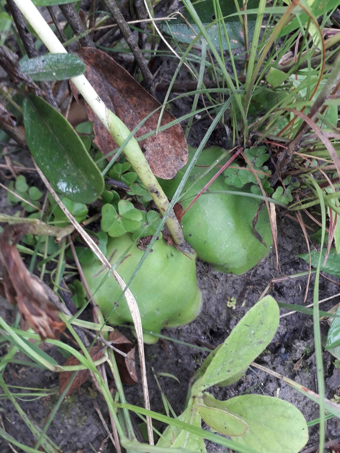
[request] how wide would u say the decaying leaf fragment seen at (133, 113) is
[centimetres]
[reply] roughly 2.9 cm
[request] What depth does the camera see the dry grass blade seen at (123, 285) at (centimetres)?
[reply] roughly 15.4 cm
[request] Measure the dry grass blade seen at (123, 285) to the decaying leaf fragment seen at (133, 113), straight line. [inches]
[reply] roughly 2.7 in
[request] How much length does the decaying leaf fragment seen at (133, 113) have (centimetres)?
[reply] roughly 6.2 cm
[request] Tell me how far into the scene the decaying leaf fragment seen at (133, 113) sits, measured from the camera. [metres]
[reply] roughly 0.160 m
